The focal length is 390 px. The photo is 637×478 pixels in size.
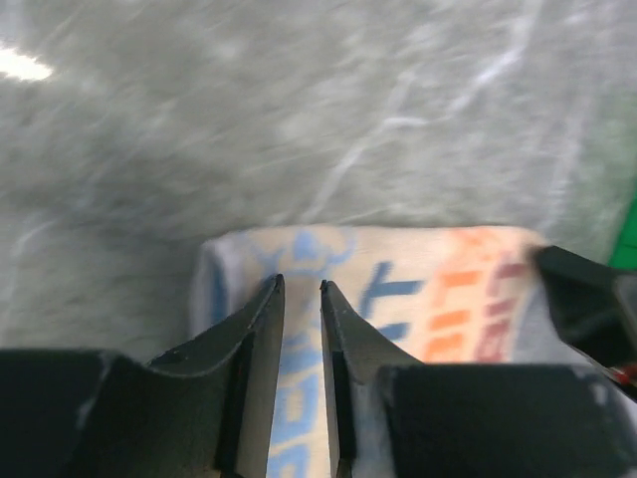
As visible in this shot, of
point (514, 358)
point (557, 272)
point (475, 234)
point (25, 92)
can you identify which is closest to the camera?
point (25, 92)

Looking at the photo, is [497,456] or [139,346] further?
[139,346]

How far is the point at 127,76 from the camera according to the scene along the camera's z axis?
11.7cm

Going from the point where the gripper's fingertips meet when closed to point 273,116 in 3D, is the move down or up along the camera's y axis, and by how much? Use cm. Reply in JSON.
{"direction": "up", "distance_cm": 6.6}

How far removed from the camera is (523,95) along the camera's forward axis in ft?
0.818

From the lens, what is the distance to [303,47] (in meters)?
0.149

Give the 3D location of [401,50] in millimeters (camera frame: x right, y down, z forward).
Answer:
(39, -88, 179)

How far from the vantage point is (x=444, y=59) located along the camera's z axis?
0.198m

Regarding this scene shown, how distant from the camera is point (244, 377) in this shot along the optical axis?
67mm

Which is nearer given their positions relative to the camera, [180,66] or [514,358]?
[180,66]

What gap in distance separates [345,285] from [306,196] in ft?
0.160

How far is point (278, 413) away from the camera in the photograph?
18.3 centimetres

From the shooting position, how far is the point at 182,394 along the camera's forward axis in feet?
0.150

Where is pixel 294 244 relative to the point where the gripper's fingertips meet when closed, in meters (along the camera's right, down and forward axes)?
(-0.004, -0.016, 0.017)

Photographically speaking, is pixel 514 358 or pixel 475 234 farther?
pixel 514 358

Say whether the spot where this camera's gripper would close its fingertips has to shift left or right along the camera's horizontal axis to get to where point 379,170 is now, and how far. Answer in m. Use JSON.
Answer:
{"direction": "right", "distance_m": 0.036}

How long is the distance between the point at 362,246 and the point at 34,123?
13.5 cm

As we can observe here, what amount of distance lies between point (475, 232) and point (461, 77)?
0.092m

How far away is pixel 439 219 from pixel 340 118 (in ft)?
0.306

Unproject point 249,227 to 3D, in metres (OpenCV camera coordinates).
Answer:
(-0.027, -0.006, 0.154)

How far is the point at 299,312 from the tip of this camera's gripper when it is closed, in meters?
0.029

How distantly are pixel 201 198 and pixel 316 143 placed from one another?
0.054 m

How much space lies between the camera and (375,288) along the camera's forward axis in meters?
0.201

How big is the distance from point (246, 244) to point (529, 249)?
0.226m

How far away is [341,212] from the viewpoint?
7.12 inches

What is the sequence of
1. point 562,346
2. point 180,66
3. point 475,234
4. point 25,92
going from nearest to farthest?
point 25,92
point 180,66
point 475,234
point 562,346

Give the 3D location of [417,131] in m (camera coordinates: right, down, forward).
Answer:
(0.051, -0.056, 0.198)
